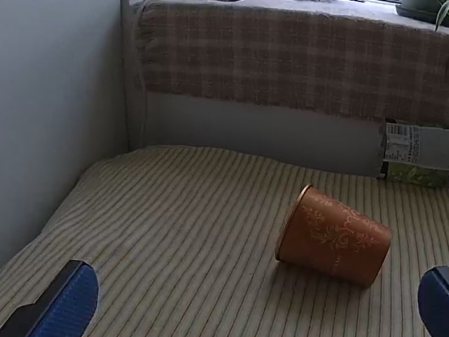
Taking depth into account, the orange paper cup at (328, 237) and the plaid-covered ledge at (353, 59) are 273 mm apart.
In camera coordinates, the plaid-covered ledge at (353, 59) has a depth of 482 mm.
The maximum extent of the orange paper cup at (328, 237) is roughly 83 mm.
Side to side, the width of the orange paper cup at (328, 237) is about 56 mm.
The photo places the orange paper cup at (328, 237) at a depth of 296 mm.
